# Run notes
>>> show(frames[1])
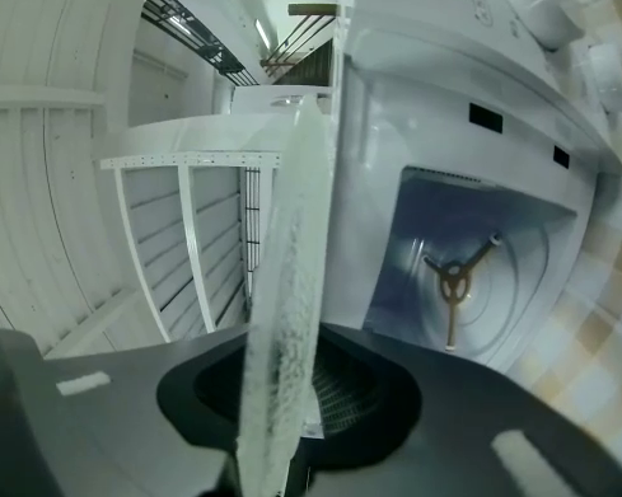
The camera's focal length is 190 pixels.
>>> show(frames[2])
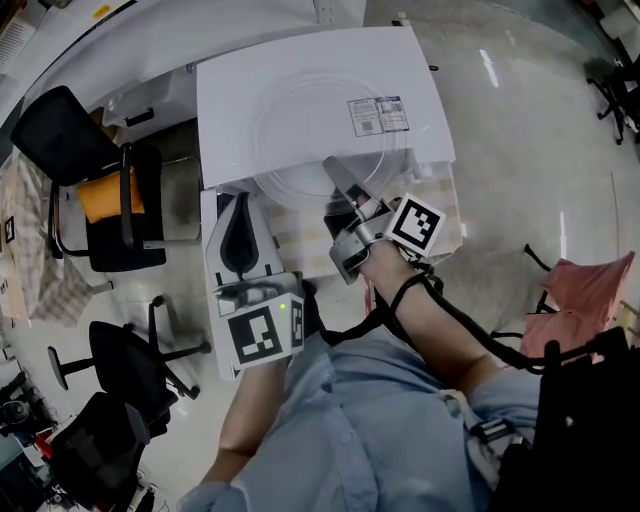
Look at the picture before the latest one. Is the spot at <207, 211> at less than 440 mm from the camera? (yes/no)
No.

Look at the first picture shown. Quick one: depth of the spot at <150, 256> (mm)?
924 mm.

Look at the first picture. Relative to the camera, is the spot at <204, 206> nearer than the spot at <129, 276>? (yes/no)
Yes.

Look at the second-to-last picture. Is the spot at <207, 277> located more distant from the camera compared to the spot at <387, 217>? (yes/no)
Yes.

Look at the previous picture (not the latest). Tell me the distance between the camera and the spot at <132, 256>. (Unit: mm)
801 mm.

